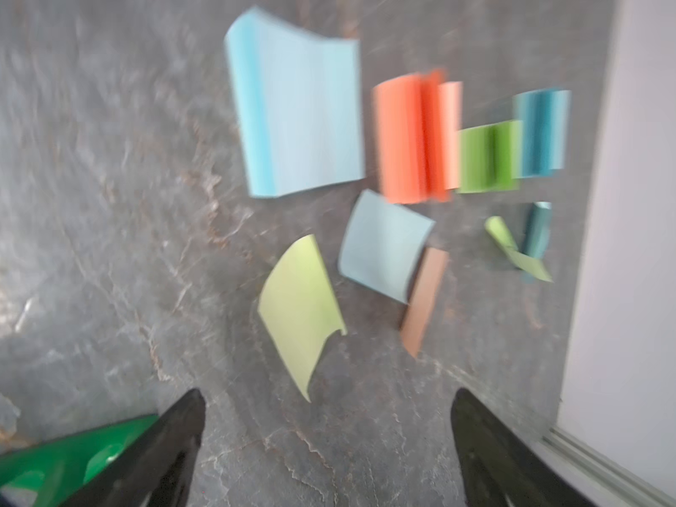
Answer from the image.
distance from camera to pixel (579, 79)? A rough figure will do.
35 cm.

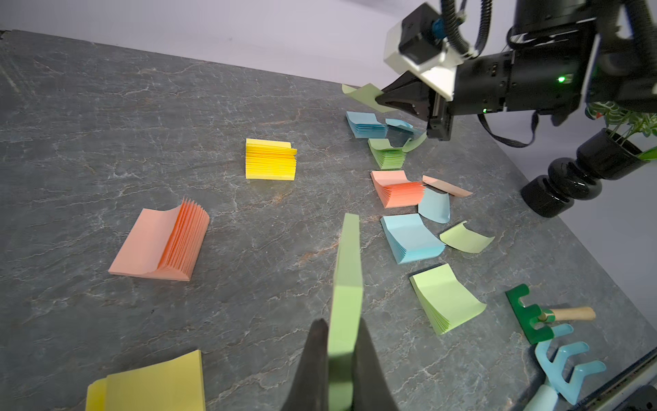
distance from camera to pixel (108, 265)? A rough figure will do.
25 cm.

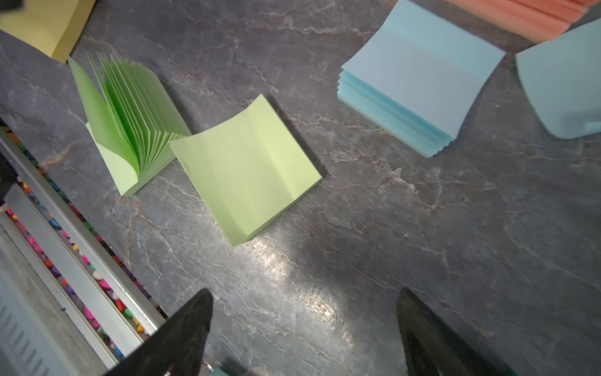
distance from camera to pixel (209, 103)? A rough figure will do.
18 cm.

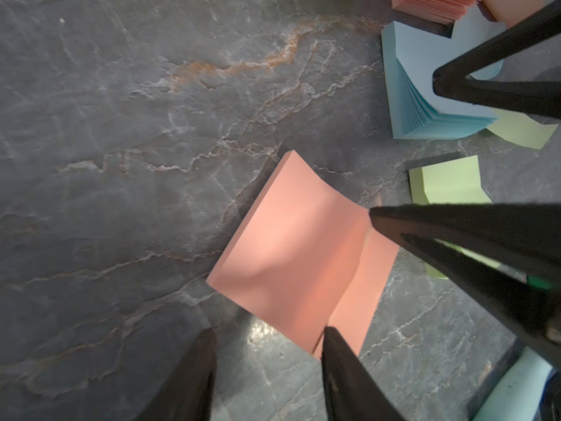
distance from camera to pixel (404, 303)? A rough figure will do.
17 cm.

